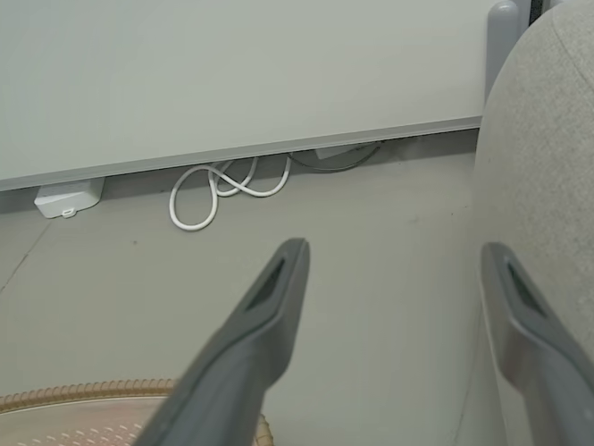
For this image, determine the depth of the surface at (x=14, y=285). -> 72 cm
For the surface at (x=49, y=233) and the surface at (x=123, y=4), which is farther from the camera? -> the surface at (x=49, y=233)
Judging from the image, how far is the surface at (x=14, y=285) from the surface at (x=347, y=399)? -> 53 cm
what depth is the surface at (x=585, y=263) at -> 15 cm
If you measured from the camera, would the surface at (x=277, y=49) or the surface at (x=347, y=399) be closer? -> the surface at (x=347, y=399)
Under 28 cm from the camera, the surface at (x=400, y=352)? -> no
